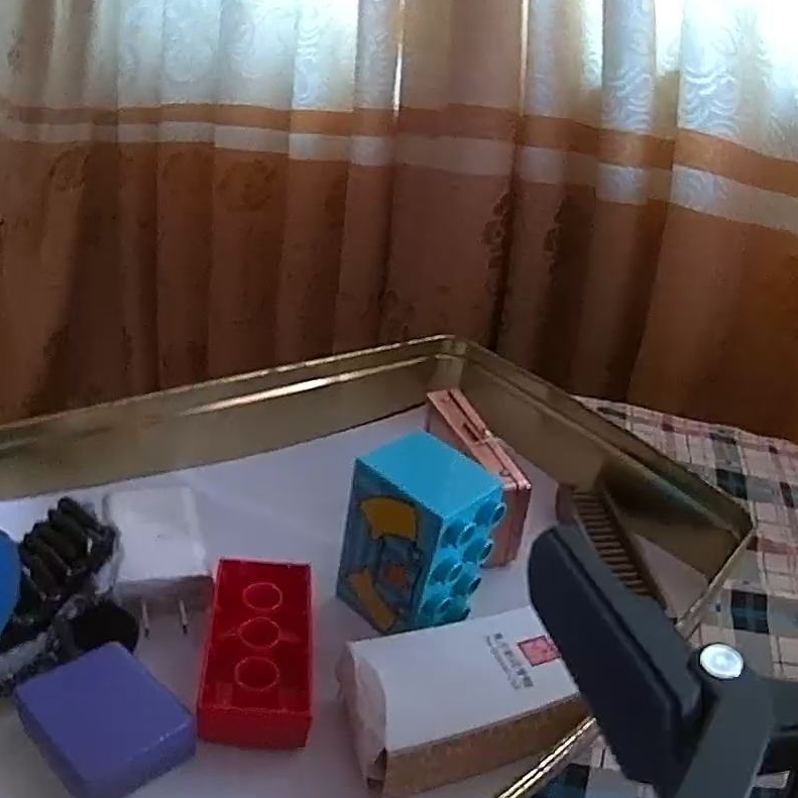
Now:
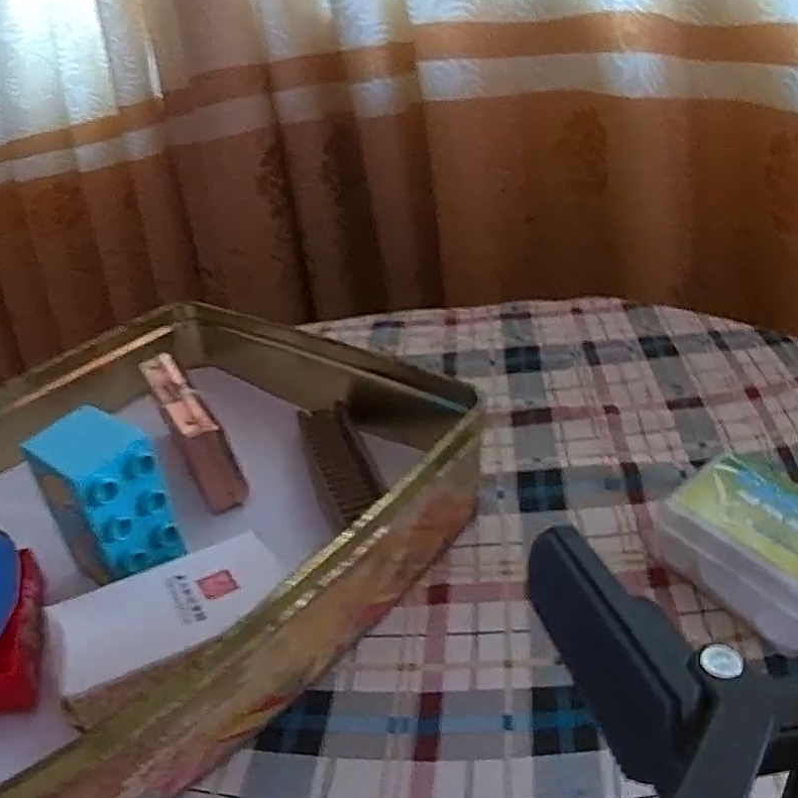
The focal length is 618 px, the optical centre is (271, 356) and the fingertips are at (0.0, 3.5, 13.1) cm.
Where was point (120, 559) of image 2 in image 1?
[428, 603]
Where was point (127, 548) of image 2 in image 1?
[441, 593]
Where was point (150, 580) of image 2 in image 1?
[468, 633]
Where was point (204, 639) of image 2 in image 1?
[531, 708]
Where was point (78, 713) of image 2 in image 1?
[388, 769]
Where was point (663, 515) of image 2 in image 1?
out of view
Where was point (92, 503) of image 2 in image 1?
[445, 544]
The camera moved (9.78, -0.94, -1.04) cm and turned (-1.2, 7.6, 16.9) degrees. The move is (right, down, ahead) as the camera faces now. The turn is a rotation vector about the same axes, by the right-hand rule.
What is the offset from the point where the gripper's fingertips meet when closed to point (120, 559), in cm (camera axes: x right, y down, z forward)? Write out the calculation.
In image 1: (428, 603)
Lens distortion: too large to triangulate
Depth ≈ 20.0 cm
Right of the camera ≈ -5.2 cm
Down from the camera ≈ 7.0 cm
Offset = (right, down, depth) − fingertips = (-5.2, 7.0, 20.0) − (0.0, 3.5, 13.1) = (-5.2, 3.5, 6.9) cm
Would closing now pinch that exact spot? no
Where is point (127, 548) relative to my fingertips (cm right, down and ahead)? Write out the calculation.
In image 1: (441, 593)
Lens distortion: too large to triangulate
Depth ≈ 20.2 cm
Right of the camera ≈ -5.0 cm
Down from the camera ≈ 6.6 cm
Offset = (right, down, depth) − fingertips = (-5.0, 6.6, 20.2) − (0.0, 3.5, 13.1) = (-5.0, 3.1, 7.1) cm
Would closing now pinch that exact spot? no
